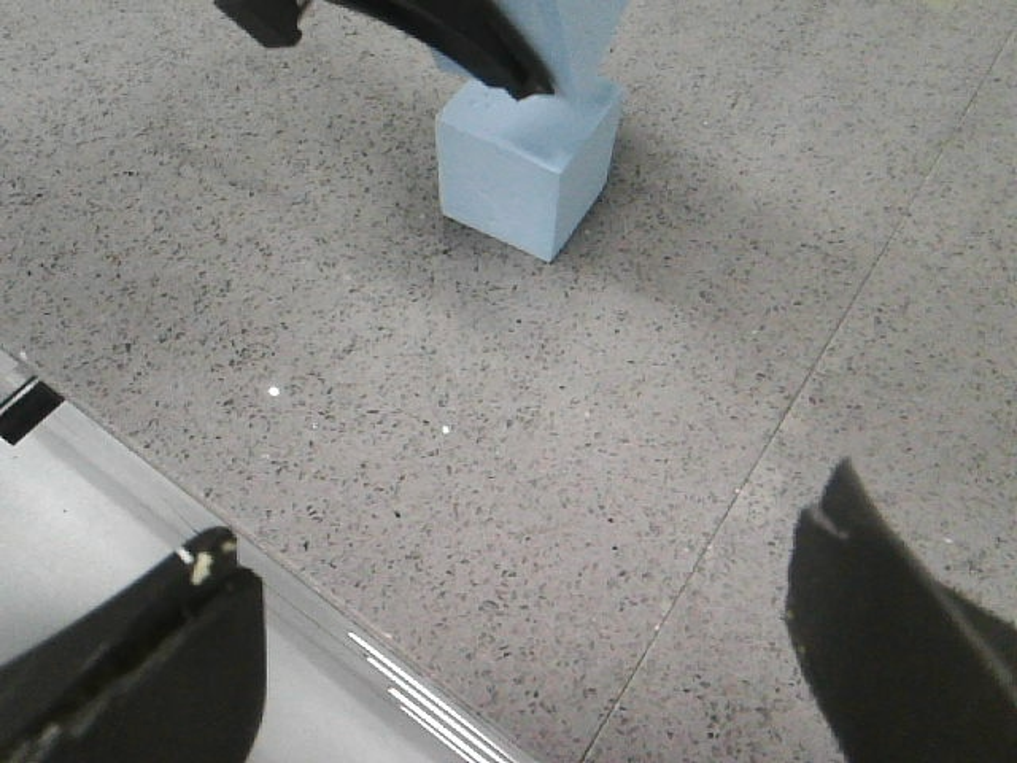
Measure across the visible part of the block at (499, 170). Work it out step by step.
Physical size ≈ 7.8 cm
Edges: (439, 170), (607, 170)
Apparent size = 607 - 439 = 168 px
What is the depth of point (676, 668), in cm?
27.2
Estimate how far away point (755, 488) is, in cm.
30.7
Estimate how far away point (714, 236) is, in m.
0.372
